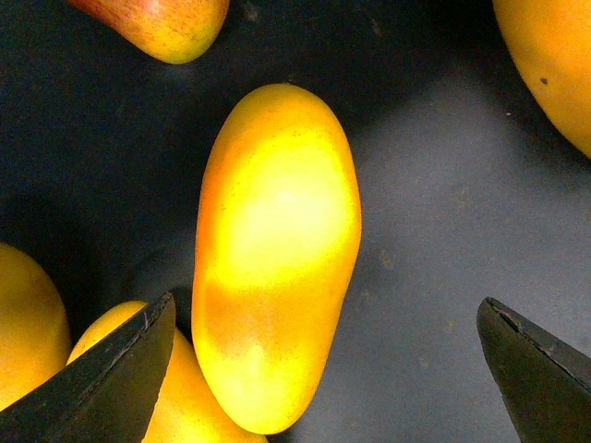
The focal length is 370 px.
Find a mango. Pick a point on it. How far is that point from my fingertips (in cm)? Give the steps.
Where the fingertips would meet: at (324, 308), depth ≈ 10.0 cm
Mango: at (278, 250), depth ≈ 11.2 cm
Forward = object depth − fingertip depth = 11.2 − 10.0 = 1.2 cm
Right of the fingertips ≈ -1.3 cm
Down from the fingertips ≈ -1.5 cm
Straight-line distance = √(forward² + right² + down²) = √(1.2² + (-1.3)² + (-1.5)²) = 2.3 cm
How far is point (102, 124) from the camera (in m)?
0.172
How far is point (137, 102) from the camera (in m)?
0.170
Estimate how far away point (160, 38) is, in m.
0.132
